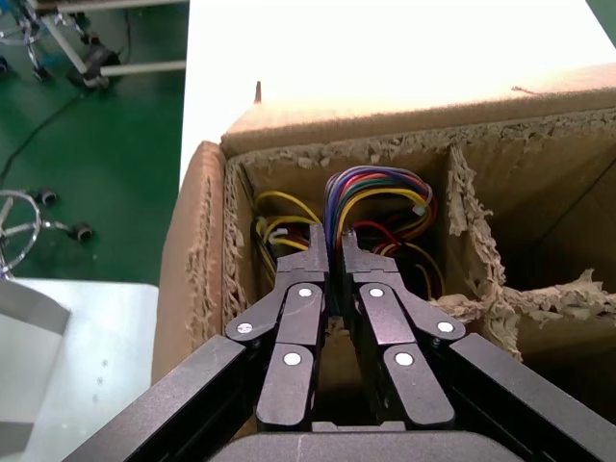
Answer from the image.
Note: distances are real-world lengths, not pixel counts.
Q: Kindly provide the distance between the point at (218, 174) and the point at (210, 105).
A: ~419 mm.
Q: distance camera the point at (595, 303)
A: ~156 mm.
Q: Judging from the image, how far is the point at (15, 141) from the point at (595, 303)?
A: ~1861 mm.
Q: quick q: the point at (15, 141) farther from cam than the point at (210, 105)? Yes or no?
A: Yes.
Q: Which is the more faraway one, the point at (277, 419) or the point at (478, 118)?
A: The point at (478, 118).
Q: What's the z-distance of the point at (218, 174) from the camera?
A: ~178 mm.
